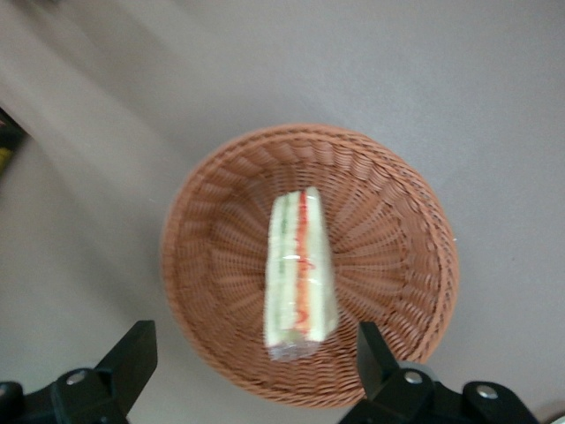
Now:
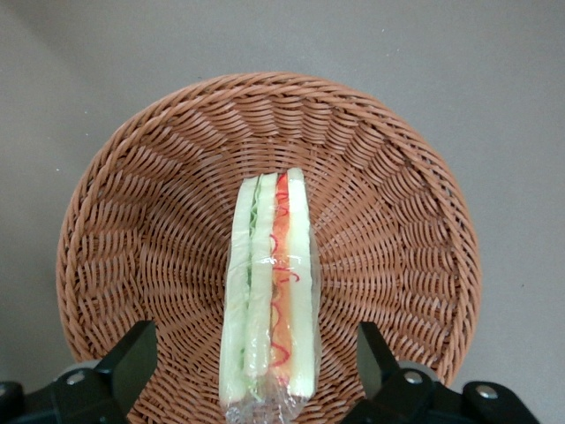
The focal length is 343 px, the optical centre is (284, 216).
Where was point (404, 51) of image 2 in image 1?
[392, 83]
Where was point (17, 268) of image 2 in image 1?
[132, 268]
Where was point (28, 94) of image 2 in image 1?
[128, 150]
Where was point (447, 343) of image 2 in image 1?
[435, 307]
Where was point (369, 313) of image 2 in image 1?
[380, 287]
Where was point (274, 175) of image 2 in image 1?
[297, 193]
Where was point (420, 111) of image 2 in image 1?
[410, 129]
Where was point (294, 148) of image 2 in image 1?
[311, 170]
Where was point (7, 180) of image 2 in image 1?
[121, 210]
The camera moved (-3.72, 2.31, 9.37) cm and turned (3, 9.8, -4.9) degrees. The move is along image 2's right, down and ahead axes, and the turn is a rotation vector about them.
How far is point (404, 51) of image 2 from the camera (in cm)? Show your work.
In image 1: (392, 83)
Lens distortion: small
Corrected for the turn = (392, 83) rotated by (-3, -9.8, 4.9) degrees = (338, 115)
Disparity in x = 338 - 404 = -66 px
Pixels from centre = 338 - 284 = 54 px
Depth = (focal length · move right - pixels from centre · move ahead) / disparity = (343 · (-3.72) - 54 · 9.37) / (-66) = (-1275.96 - 505.98) / (-66) = -1781.94 / (-66) = 27.0 cm
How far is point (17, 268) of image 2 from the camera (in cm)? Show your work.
In image 1: (132, 268)
Lens distortion: small
Corrected for the turn = (132, 268) rotated by (-3, -9.8, 4.9) degrees = (48, 275)
Disparity in x = 48 - 17 = 31 px
Pixels from centre = 48 - 284 = -236 px
Depth = (focal length · move right - pixels from centre · move ahead) / disparity = (343 · (-3.72) - (-236) · 9.37) / 31 = (-1275.96 - (-2211.32)) / 31 = 935.36 / 31 = 30.2 cm
